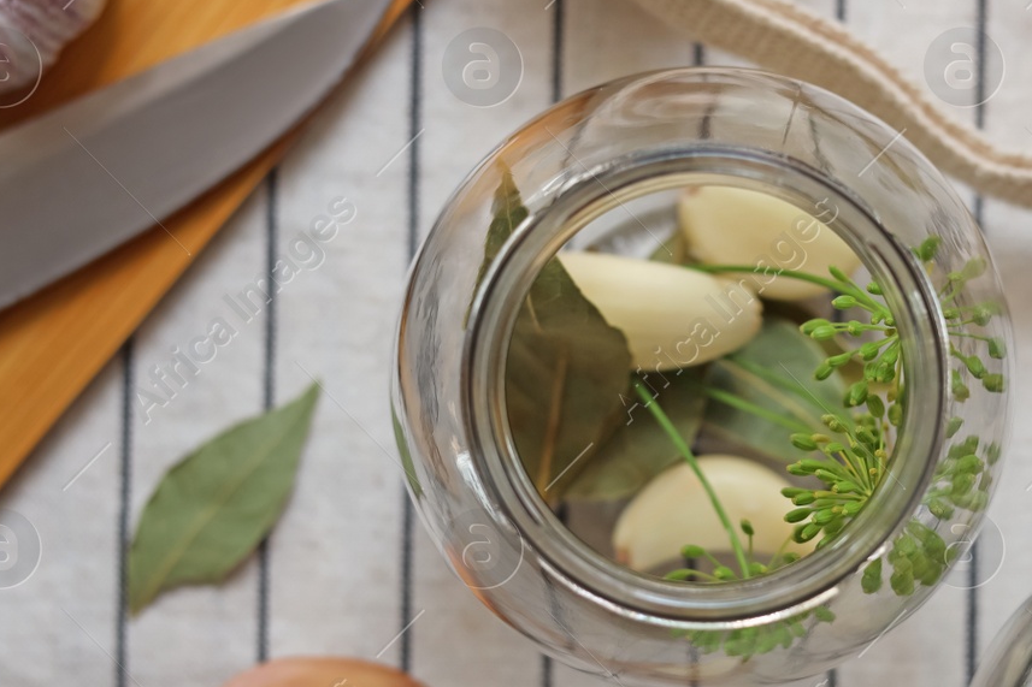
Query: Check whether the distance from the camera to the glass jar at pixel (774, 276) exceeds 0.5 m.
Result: no
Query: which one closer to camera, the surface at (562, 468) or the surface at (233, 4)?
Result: the surface at (562, 468)
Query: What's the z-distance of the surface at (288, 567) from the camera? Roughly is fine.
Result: Roughly 0.34 m.
